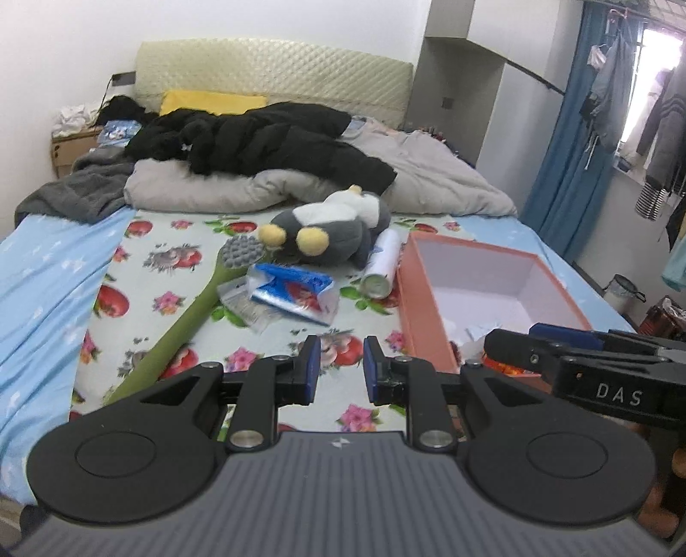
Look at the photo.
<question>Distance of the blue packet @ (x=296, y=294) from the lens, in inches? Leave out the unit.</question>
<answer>21.1</answer>
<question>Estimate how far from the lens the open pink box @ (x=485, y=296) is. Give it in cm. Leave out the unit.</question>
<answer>65.7</answer>
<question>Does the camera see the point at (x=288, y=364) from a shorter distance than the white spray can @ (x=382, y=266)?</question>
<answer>Yes.</answer>
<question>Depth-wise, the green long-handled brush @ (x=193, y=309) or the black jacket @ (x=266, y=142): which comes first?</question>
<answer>green long-handled brush</answer>
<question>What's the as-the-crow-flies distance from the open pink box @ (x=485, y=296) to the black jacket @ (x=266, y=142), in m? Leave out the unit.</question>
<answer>0.673</answer>
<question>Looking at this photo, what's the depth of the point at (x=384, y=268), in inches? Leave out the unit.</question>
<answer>23.4</answer>
